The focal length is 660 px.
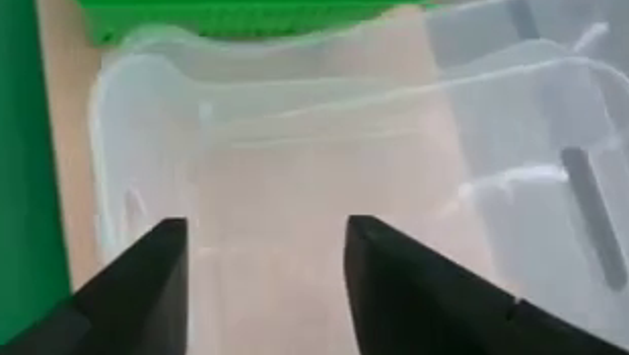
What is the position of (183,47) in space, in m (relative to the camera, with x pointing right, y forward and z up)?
(-0.060, 0.292, 0.059)

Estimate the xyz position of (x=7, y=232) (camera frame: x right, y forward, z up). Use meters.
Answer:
(-0.188, 0.380, -0.034)

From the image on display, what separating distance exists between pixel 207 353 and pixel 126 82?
11.9 centimetres

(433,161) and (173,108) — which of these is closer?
(173,108)

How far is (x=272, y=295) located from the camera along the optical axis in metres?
0.279

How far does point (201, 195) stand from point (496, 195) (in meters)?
0.148

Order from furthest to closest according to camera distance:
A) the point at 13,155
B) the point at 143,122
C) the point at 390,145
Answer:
the point at 13,155, the point at 390,145, the point at 143,122

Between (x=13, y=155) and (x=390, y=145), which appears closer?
(x=390, y=145)

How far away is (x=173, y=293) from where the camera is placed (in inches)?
3.25

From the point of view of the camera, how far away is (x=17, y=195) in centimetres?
38.8

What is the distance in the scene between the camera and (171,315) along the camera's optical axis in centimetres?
8.3

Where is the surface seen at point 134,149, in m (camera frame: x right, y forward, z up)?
(-0.077, 0.272, 0.012)

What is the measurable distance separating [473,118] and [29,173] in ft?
0.868

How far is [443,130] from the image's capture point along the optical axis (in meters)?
0.341

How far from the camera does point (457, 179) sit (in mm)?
336

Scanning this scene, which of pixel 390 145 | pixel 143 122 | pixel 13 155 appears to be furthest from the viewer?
pixel 13 155

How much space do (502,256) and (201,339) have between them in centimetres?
15.1

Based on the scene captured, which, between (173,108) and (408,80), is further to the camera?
(408,80)

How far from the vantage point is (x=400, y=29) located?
0.347m

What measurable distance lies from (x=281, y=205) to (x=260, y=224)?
0.013m

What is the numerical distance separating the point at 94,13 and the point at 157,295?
0.199 metres

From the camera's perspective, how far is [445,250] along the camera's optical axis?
32.1cm

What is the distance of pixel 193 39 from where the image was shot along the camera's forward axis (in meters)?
0.284
